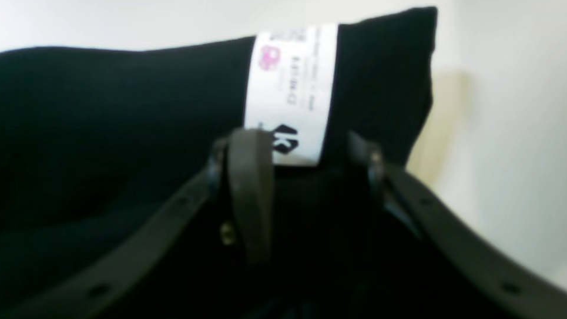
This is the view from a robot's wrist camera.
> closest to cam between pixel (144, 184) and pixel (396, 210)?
Pixel (396, 210).
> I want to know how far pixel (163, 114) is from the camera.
129 millimetres.
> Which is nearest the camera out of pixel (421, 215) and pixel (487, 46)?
Pixel (421, 215).
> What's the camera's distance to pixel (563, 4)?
165 millimetres.
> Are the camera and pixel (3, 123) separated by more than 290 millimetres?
No.
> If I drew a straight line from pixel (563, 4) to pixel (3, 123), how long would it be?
268 millimetres.
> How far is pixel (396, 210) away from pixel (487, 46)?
131 millimetres.
